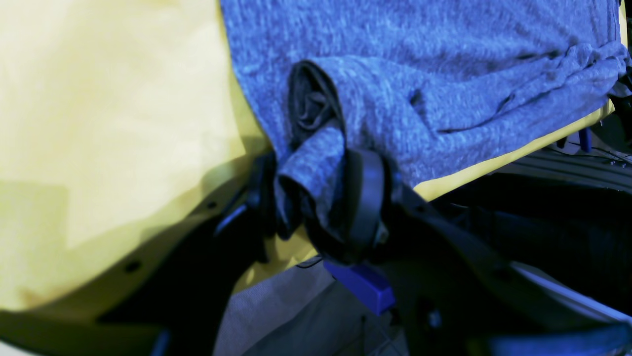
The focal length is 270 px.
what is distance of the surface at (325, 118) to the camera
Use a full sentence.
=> In camera coordinates, the surface at (325, 118) has a depth of 10.9 centimetres.
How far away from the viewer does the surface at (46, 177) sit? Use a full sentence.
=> The distance from the camera to the surface at (46, 177) is 8.0 centimetres.
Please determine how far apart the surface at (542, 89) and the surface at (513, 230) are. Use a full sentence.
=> The distance separating the surface at (542, 89) and the surface at (513, 230) is roughly 95.6 centimetres.
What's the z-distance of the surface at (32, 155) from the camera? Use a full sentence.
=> The camera's distance to the surface at (32, 155) comes out to 7.7 centimetres.
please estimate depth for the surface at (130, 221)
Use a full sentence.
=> The picture puts the surface at (130, 221) at a depth of 9.5 centimetres.
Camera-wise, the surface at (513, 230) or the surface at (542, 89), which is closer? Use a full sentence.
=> Of the surface at (513, 230) and the surface at (542, 89), nearest the camera position is the surface at (542, 89).
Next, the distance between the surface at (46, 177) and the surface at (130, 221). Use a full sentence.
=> The distance separating the surface at (46, 177) and the surface at (130, 221) is roughly 2.7 centimetres.
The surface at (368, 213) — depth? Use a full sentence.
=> The camera's distance to the surface at (368, 213) comes out to 8.6 centimetres.
